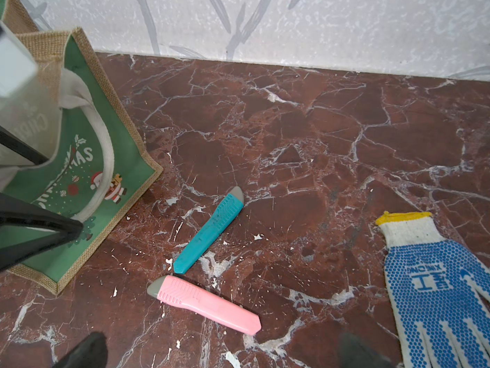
Query: From which side should air be blown at the glove to move it away from the photo's middle, right or left?
Result: Left.
Query: If this image were projected onto a see-through screen, is the glove on the left or right for viewers on the projector's side?
Result: Right.
